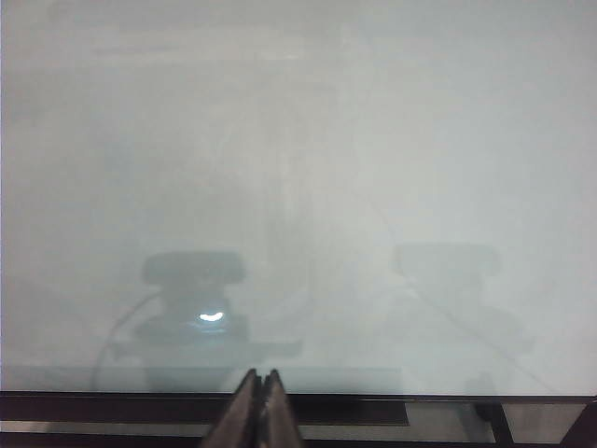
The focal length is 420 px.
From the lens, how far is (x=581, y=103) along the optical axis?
0.932 feet

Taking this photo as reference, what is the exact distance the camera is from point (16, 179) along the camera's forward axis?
1.060 feet

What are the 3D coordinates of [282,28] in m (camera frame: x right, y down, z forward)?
(-0.013, -0.116, 0.255)

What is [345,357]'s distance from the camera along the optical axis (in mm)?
448

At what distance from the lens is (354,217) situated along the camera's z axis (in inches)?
13.47

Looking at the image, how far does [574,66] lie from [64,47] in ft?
1.048

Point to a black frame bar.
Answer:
[373,409]

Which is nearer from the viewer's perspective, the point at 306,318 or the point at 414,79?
the point at 414,79

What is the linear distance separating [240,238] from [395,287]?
0.151 metres

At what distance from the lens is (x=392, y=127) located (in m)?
0.293

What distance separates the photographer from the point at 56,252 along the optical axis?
37.0 cm

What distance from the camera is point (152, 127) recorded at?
29.5 cm

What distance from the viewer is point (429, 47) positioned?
0.262 meters

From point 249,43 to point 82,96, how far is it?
11.8cm

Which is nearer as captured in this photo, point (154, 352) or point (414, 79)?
point (414, 79)

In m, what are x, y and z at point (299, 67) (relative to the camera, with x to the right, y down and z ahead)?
(-0.002, -0.098, 0.268)

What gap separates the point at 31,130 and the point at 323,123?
0.667 ft
